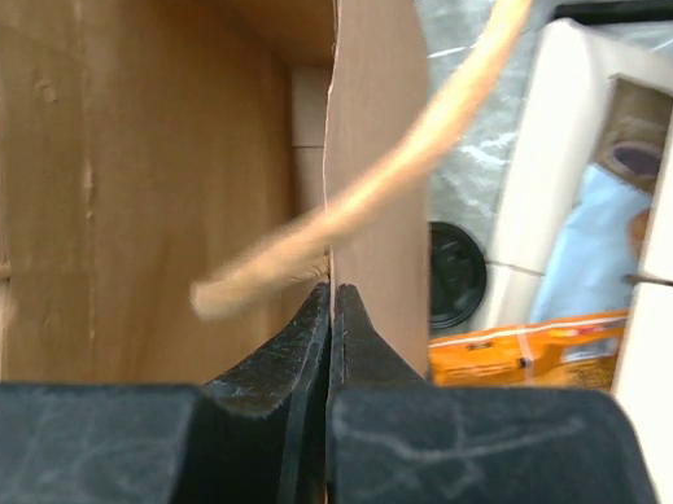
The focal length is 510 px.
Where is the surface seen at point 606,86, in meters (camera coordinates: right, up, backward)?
(0.246, 0.151, -0.448)

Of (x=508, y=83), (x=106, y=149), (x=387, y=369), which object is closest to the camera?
(x=387, y=369)

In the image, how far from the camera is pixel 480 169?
468 mm

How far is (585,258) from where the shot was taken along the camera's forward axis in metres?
0.437

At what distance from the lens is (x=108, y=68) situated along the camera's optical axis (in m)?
0.200

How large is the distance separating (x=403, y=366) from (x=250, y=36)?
28.8 centimetres

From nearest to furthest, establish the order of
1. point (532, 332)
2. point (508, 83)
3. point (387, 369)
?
point (387, 369), point (532, 332), point (508, 83)

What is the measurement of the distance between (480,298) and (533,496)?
16.73 inches

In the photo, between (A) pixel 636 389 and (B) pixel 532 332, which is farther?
(B) pixel 532 332

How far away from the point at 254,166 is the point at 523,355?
25.2 cm

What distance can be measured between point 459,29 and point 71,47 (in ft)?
1.229

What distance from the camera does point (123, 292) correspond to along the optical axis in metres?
0.210

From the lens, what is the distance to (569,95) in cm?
44.6

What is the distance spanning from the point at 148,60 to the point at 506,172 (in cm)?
34.5

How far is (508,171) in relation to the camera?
46.2 centimetres

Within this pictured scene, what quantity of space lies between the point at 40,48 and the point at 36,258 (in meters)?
0.070

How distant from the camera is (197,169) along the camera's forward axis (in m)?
0.268

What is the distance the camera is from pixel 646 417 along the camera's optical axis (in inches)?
9.79

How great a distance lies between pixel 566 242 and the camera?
17.19 inches

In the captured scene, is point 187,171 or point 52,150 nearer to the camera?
point 52,150

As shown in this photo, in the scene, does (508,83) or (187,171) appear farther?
(508,83)

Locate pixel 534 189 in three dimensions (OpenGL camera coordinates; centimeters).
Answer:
(17.6, 5.5, -44.5)

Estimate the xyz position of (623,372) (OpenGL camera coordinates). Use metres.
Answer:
(0.147, -0.062, -0.258)
